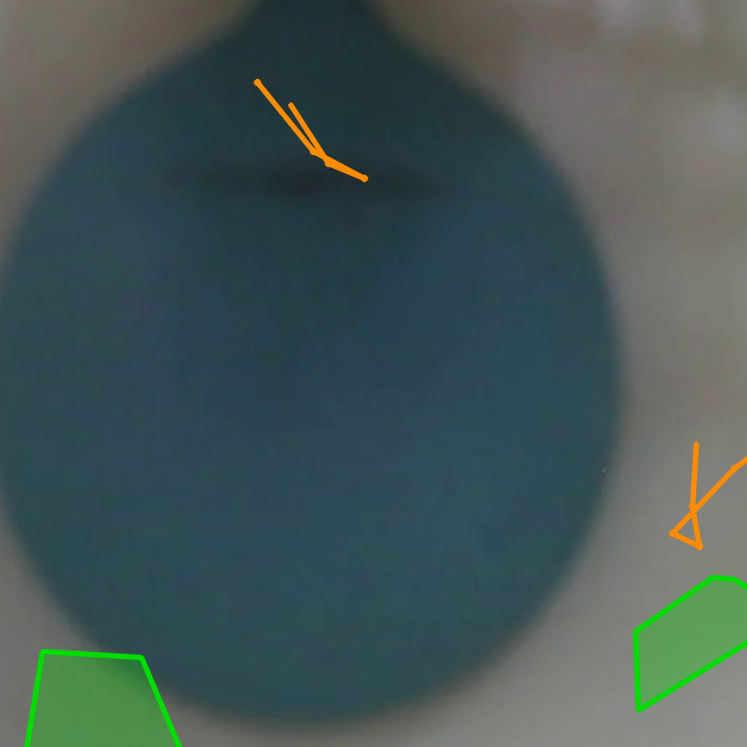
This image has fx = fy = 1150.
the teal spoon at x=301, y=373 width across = 1.6 inches.
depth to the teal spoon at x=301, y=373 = 2.7 inches.
